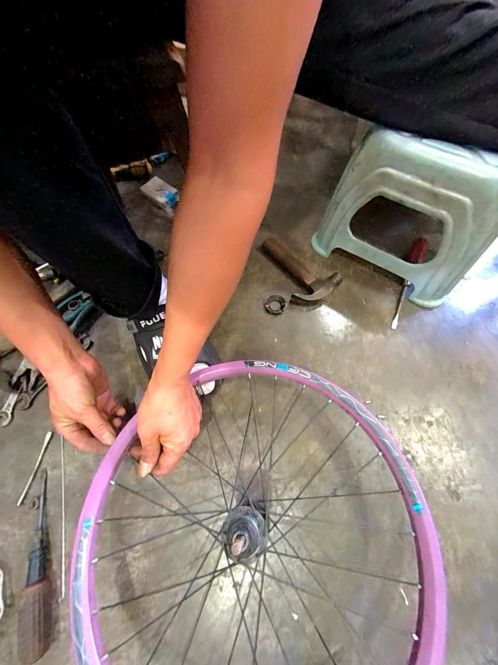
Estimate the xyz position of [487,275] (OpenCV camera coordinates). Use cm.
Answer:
(49.2, -11.8, 53.6)

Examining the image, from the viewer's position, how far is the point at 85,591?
297 mm

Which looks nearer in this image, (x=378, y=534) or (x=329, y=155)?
(x=378, y=534)

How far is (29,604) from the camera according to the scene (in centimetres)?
32.8

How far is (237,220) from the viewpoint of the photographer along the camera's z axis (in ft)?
0.779

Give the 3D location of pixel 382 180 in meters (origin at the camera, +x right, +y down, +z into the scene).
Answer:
(0.197, -0.224, 0.381)

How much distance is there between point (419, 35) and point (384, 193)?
0.543 feet

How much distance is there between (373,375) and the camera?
0.451 m

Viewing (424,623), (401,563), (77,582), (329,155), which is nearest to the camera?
(424,623)

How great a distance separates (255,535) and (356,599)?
198 mm

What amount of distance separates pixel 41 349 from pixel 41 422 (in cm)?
19.2

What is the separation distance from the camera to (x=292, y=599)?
33.9 cm

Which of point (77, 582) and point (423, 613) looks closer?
point (423, 613)

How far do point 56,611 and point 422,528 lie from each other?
474mm

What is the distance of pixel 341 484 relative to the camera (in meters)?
0.387

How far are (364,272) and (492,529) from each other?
1.454 ft

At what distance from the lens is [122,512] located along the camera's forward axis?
1.287ft

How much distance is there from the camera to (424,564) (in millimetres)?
275

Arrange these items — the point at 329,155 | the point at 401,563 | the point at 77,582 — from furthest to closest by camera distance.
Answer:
the point at 329,155, the point at 401,563, the point at 77,582

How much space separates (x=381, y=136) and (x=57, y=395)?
57.2 centimetres

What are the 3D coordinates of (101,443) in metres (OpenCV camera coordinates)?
(-0.209, 0.157, 0.368)

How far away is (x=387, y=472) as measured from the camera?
1.260 ft

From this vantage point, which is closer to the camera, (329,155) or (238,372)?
(238,372)
